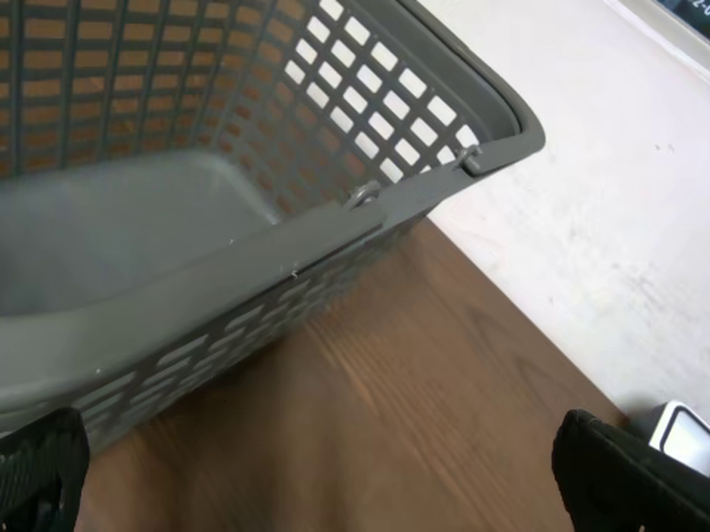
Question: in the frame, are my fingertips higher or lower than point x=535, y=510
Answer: higher

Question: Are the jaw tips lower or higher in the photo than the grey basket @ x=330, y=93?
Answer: lower

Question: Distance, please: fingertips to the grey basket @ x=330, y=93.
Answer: 15.5 inches

